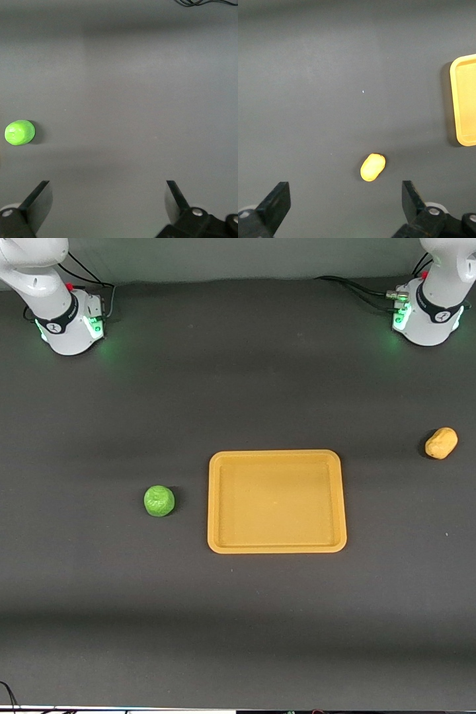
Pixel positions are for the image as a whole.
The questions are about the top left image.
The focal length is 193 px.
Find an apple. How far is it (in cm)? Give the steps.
Pixel: (19, 132)
Opposite edges: (20, 120), (20, 145)
Size in pixels = 145 - 120 = 25 px
Real size ≈ 7.5 cm
Depth = focal length × real size / size in pixels = 193 × 7.5 / 25 = 57.9 cm
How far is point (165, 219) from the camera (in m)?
0.633
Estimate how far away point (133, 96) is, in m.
0.582
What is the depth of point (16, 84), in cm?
59.0
